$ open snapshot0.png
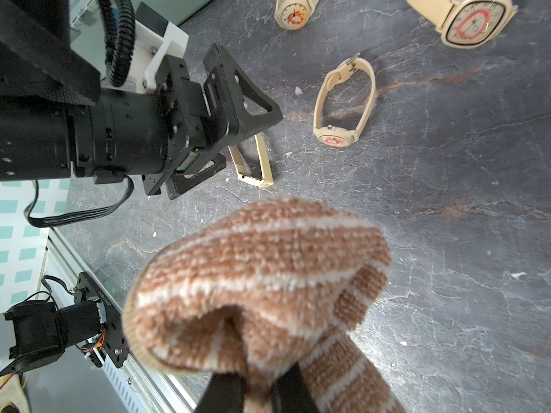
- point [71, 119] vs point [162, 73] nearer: Point [71, 119].
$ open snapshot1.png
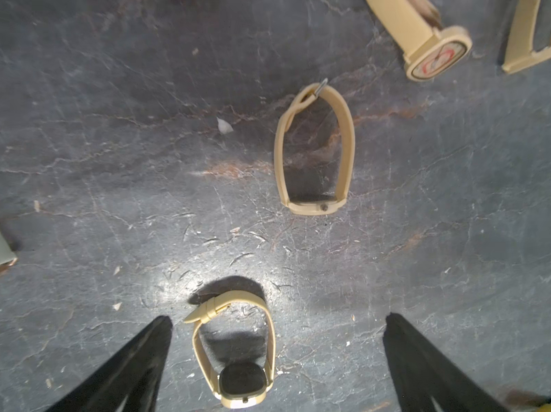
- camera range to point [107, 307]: 10 centimetres.
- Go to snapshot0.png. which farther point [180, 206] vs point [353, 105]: Point [180, 206].
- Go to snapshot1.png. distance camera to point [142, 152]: 9 centimetres.
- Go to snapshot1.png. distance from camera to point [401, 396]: 9 centimetres.
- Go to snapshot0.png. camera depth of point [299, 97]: 26 centimetres.
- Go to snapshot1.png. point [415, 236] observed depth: 16 centimetres.
